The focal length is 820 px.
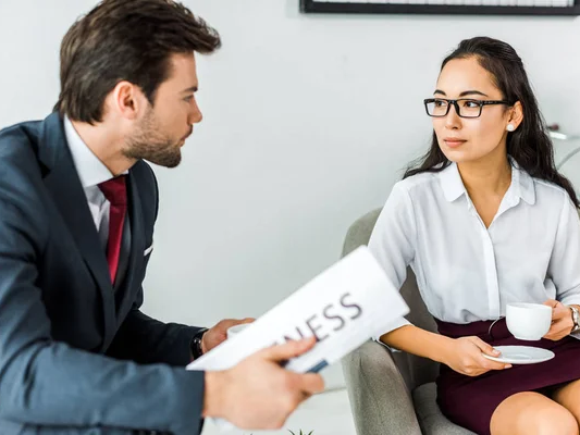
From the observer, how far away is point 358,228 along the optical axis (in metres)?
2.24

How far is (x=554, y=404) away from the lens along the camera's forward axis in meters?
1.78

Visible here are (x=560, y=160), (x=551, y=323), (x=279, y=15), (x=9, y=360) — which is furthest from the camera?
(x=560, y=160)

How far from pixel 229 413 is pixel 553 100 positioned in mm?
2036

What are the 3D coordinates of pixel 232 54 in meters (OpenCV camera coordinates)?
(-0.17, -0.47, 2.40)

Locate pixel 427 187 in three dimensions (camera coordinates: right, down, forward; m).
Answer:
(0.35, -0.08, 2.08)

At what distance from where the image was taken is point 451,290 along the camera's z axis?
203 centimetres

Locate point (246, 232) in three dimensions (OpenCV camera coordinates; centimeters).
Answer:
(-13, 5, 254)

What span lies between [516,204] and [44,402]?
1.30 metres

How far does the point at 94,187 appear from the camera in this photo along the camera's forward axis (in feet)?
5.07

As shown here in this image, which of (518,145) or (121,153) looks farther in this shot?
(518,145)

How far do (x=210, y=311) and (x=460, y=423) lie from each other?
3.03 feet

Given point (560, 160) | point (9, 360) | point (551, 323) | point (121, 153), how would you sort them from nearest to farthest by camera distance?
point (9, 360), point (121, 153), point (551, 323), point (560, 160)

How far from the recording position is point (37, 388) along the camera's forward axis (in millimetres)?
1235

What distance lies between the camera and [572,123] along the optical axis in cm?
293

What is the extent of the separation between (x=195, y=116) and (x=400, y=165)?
1.26 metres

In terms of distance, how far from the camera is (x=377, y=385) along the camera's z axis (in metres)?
1.79

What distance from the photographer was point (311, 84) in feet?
8.28

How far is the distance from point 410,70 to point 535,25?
1.63 ft

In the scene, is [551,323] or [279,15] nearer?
[551,323]

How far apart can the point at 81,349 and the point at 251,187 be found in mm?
1175

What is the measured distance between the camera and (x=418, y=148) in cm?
273

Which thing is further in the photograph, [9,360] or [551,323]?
[551,323]
